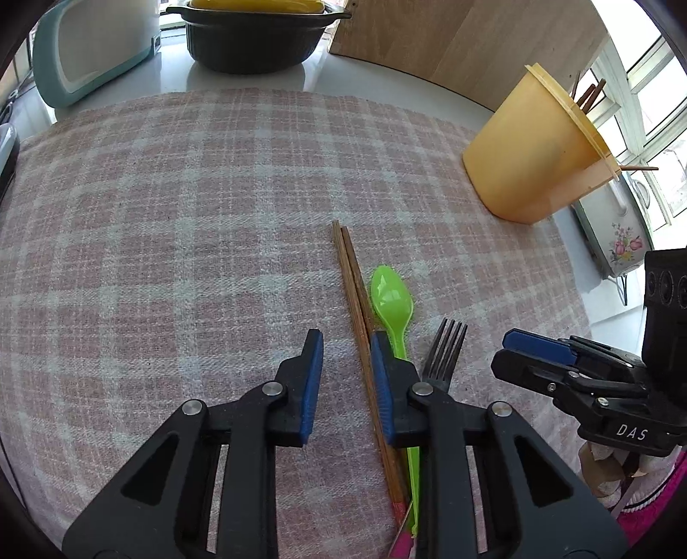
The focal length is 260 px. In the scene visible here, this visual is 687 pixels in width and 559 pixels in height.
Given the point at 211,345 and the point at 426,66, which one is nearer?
the point at 211,345

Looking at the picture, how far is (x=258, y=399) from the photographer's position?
0.070 m

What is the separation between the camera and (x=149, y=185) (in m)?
0.129

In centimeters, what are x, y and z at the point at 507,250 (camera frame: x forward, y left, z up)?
(22.3, -15.9, 2.0)

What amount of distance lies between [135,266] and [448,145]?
0.304m

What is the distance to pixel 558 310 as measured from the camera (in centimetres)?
22.8

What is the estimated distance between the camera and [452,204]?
21.5cm

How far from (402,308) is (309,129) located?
15.4cm

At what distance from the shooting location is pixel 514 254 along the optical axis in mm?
225

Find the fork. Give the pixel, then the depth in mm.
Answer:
(446, 348), 150 mm

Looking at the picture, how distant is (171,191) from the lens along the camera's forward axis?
0.438 ft

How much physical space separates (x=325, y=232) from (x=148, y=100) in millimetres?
210

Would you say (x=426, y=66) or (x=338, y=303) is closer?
(x=338, y=303)

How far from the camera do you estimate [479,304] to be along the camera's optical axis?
18.3 centimetres

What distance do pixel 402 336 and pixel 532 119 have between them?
0.205 metres

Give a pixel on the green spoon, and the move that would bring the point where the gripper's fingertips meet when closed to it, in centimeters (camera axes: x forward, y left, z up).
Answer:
(392, 301), offset (1.9, -2.7, 1.8)

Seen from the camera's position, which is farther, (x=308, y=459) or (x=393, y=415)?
(x=308, y=459)

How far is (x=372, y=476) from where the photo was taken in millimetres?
114

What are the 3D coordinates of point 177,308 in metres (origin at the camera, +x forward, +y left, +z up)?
(0.114, 0.084, -0.019)

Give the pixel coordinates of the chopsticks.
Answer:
(357, 309)
